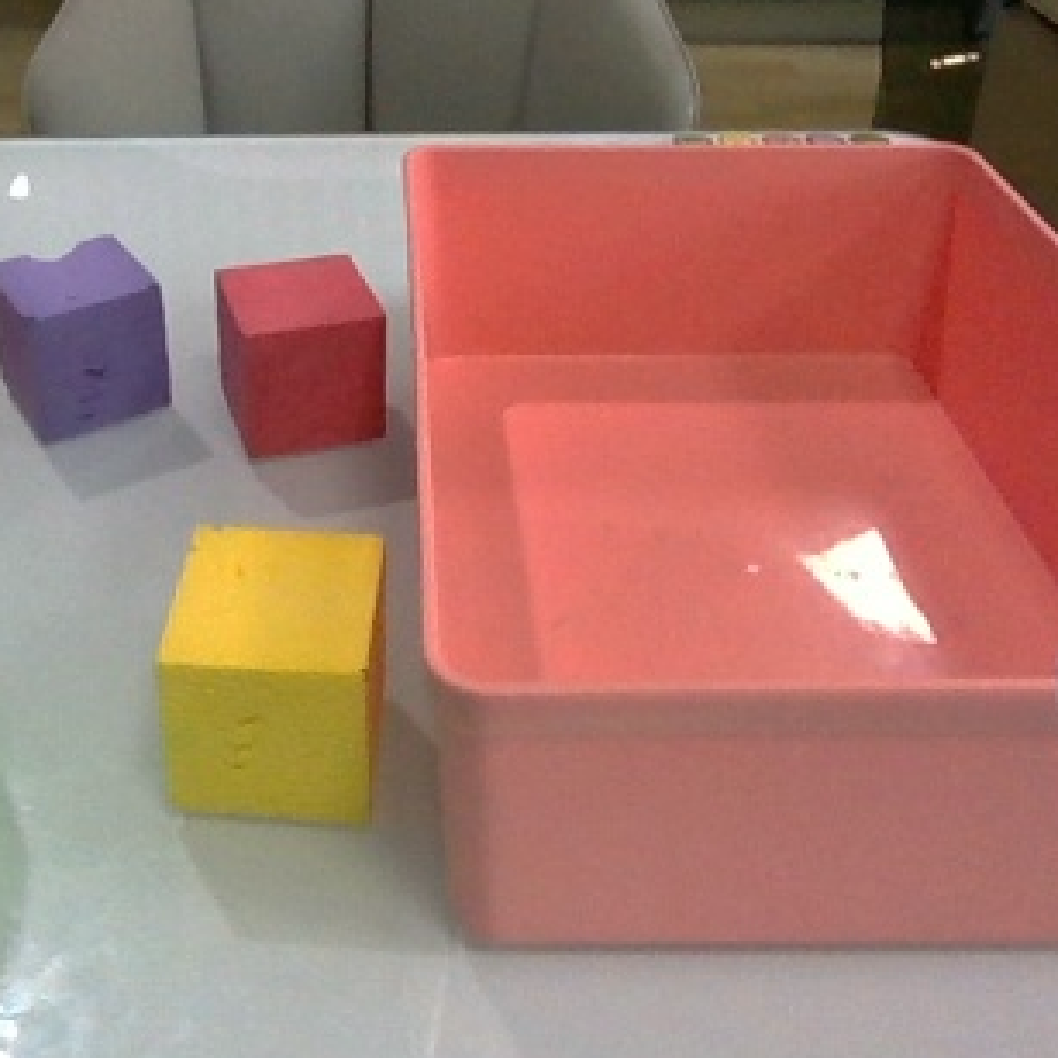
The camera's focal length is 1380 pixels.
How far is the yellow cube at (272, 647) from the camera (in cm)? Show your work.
Actual span ≈ 8.4 cm
Endpoints: (261, 813), (280, 532)
Apparent span = sqrt((280 - 261)^2 + (813 - 532)^2) = 282 px
Depth = focal length * actual span / apparent span = 1380 * 8.4 / 282 = 41.1 cm
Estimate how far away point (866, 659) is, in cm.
46.5
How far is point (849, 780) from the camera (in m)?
0.33
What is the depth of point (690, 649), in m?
0.47
